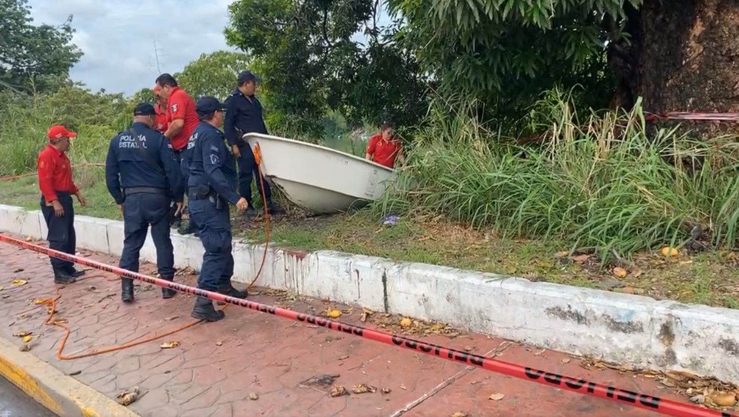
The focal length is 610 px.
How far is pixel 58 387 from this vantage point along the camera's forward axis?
402 centimetres

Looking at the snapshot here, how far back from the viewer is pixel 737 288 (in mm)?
3613

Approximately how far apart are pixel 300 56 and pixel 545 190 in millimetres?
5368

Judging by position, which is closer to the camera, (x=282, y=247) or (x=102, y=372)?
(x=102, y=372)

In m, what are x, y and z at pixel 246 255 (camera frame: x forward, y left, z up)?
(5.99, 1.21, -0.46)

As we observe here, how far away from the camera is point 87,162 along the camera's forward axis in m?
12.9

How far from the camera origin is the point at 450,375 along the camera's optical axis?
12.3 feet

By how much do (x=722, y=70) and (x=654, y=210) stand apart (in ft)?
5.28

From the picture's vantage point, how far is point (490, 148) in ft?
20.2

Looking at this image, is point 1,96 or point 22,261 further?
point 1,96

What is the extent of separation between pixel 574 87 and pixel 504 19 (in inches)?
85.5

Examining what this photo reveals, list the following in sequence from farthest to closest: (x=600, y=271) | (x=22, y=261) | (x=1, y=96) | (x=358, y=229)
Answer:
(x=1, y=96)
(x=22, y=261)
(x=358, y=229)
(x=600, y=271)

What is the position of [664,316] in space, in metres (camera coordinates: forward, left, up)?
(3.40, -1.65, -0.60)

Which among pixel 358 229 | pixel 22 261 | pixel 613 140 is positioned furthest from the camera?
pixel 22 261

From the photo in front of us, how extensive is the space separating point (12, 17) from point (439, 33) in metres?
27.5

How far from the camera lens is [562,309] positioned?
379 cm

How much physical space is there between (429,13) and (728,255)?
3030 millimetres

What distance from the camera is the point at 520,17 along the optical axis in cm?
509

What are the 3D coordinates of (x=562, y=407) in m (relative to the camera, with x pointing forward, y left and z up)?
(3.24, -1.03, -1.06)

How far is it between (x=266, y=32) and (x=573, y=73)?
187 inches

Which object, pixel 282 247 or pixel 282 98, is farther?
pixel 282 98

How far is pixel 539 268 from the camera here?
4359 mm

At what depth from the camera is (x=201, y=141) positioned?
16.7ft
